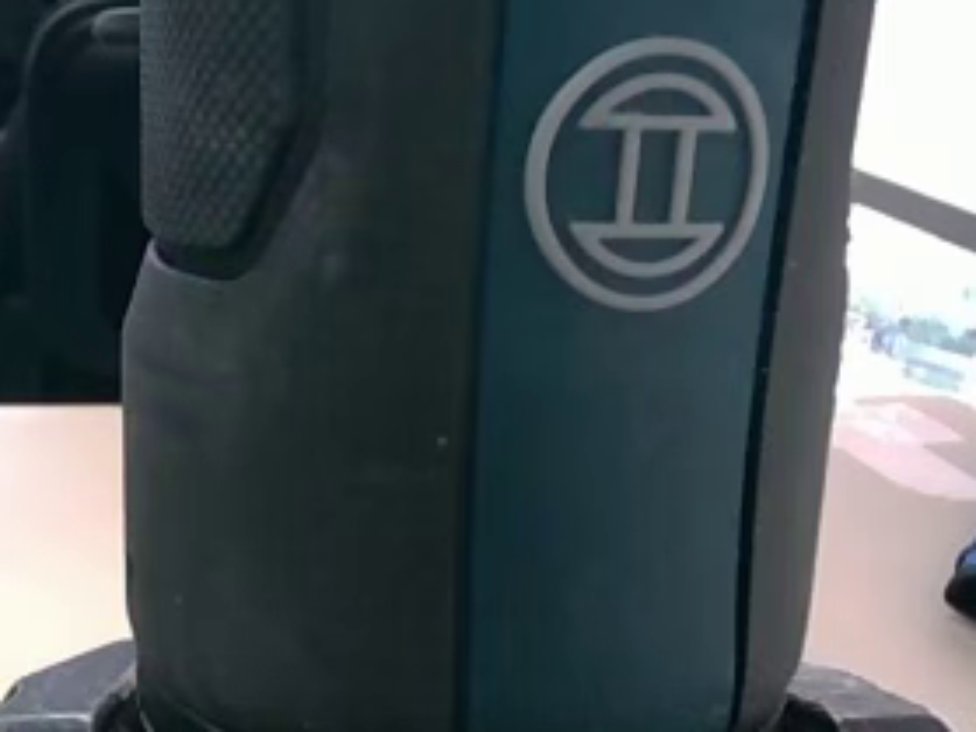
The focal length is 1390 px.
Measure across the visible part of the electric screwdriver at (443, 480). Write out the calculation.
Real size ≈ 3.6 cm
Edge pixels: (128, 472), (820, 491)
Size in the image = √((820 - 128)² + (491 - 472)²) = 692 px
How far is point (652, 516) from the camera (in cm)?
6.6
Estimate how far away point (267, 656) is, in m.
0.069
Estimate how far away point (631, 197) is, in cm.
6.1
